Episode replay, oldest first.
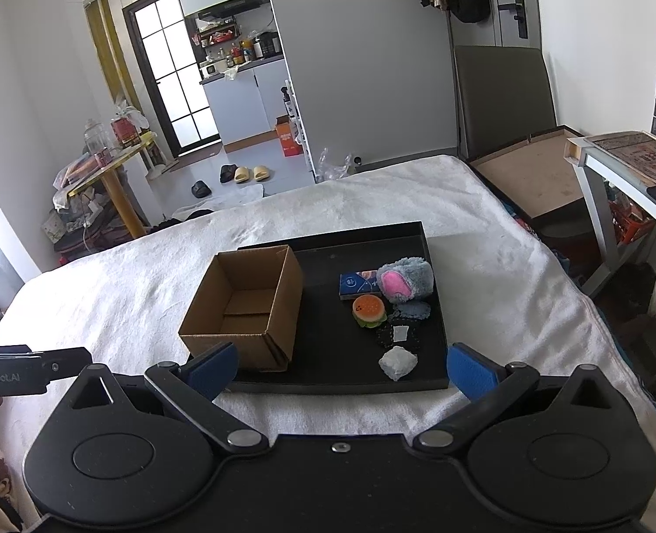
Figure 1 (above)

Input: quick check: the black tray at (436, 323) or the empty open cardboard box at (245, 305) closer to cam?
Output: black tray
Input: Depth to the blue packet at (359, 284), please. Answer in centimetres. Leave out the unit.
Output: 51.9
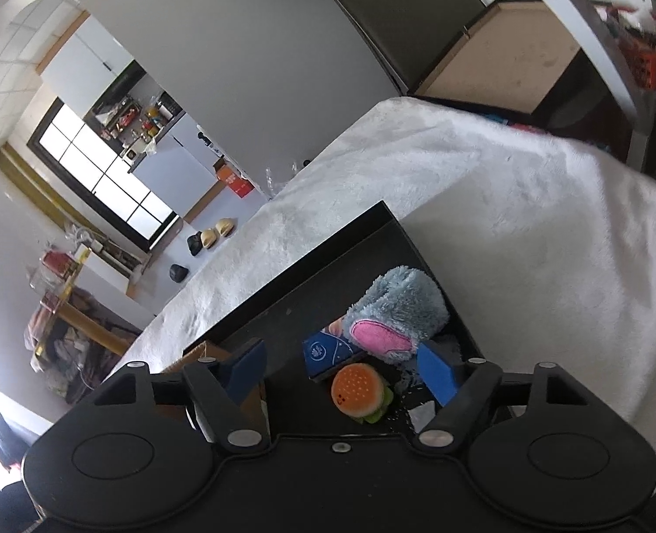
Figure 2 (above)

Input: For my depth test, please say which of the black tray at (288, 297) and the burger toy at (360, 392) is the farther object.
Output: black tray
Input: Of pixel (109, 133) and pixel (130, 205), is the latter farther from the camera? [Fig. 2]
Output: Yep
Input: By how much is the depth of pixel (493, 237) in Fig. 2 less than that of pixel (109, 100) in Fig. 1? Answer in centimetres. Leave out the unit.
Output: 109.7
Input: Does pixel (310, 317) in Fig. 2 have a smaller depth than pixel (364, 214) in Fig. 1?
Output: Yep
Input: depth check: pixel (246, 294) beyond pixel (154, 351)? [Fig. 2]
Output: Nope
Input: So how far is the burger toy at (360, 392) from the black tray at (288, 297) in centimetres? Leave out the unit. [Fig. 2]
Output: 20.2
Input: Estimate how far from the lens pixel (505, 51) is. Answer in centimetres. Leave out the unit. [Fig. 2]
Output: 44.1
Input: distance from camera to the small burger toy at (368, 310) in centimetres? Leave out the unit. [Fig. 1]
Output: 46.4
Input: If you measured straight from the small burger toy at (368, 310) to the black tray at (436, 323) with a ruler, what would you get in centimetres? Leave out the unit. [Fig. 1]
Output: 10.0
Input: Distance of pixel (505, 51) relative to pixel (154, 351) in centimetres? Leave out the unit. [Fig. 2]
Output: 93.4
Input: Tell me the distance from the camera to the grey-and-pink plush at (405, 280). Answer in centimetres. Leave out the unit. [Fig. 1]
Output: 44.6
